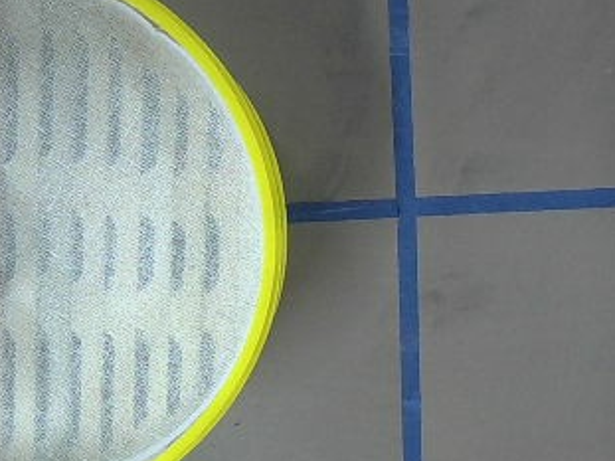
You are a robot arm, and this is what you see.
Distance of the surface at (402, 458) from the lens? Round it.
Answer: I'd say 19 in.
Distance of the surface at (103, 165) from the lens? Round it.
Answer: I'd say 15 in.
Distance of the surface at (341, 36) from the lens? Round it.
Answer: I'd say 18 in.
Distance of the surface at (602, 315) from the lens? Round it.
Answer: I'd say 19 in.
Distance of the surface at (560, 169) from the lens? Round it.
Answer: I'd say 18 in.
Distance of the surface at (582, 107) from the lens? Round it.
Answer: I'd say 18 in.
